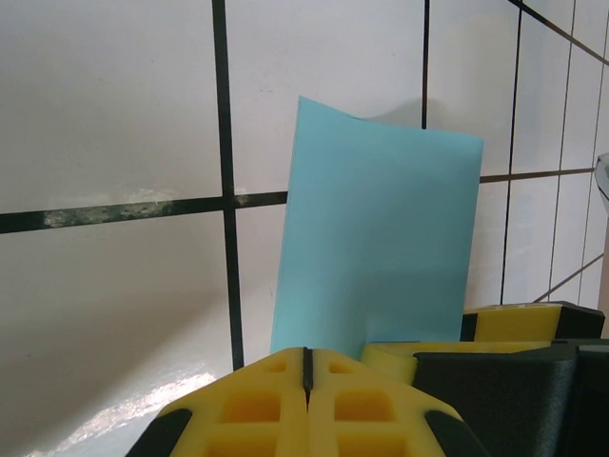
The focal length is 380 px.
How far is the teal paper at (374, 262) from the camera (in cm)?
15.5
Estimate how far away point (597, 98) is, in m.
0.348
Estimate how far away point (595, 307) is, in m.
0.441
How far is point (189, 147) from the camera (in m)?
0.098
